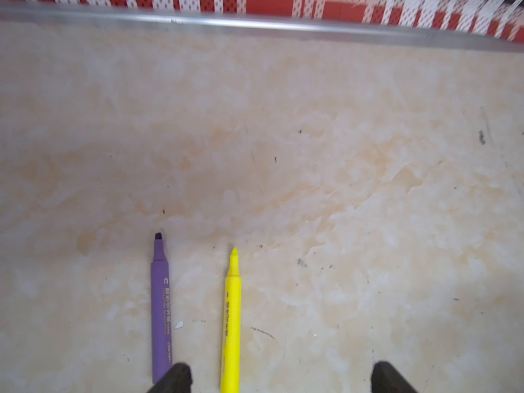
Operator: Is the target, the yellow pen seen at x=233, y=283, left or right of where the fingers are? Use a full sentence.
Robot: For alignment with the yellow pen seen at x=233, y=283, the direction of travel is left.
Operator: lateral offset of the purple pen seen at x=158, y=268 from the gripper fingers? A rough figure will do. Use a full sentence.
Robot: The arm's lateral step to align the jaws with the purple pen seen at x=158, y=268 is 106 mm left.
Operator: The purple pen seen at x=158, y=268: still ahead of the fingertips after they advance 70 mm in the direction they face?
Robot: yes
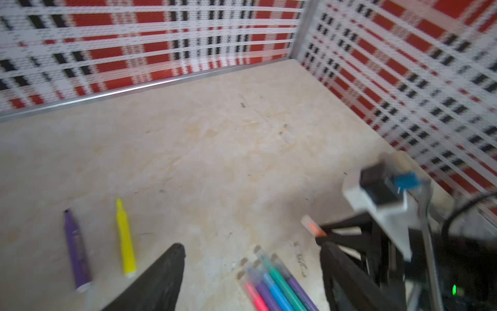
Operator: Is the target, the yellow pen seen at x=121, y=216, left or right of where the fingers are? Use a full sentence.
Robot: For alignment with the yellow pen seen at x=121, y=216, the direction of travel is left.
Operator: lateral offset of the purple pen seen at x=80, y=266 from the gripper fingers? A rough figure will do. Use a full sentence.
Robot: The arm's lateral step to align the jaws with the purple pen seen at x=80, y=266 is 243 mm left.
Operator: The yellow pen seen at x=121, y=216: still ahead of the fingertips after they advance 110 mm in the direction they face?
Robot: yes
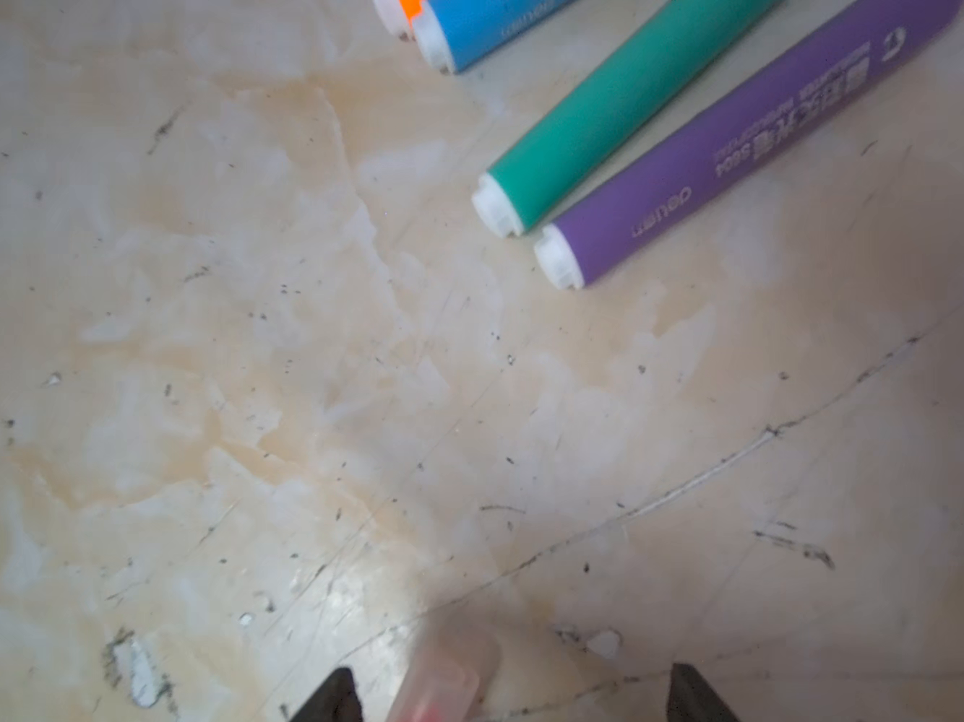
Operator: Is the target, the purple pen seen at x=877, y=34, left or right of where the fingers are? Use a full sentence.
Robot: For alignment with the purple pen, the direction of travel is right.
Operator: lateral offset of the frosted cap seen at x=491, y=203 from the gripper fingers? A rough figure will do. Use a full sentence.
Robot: The arm's lateral step to align the jaws with the frosted cap seen at x=491, y=203 is 6 mm left.
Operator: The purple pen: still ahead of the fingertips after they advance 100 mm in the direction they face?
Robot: no
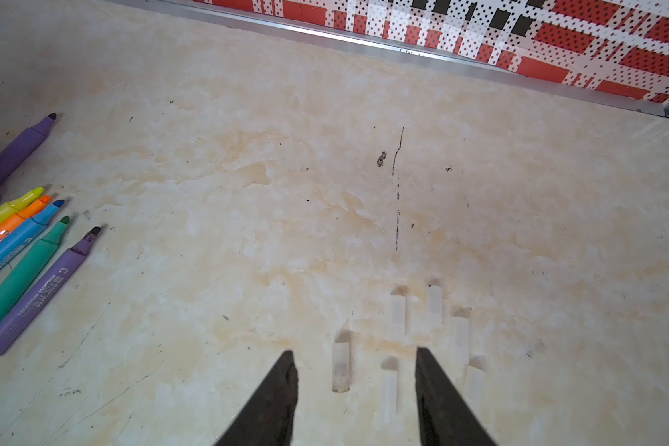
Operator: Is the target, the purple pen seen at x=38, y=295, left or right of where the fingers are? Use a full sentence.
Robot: For alignment with the purple pen seen at x=38, y=295, the direction of travel is left.
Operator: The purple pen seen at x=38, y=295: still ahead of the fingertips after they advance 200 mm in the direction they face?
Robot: no
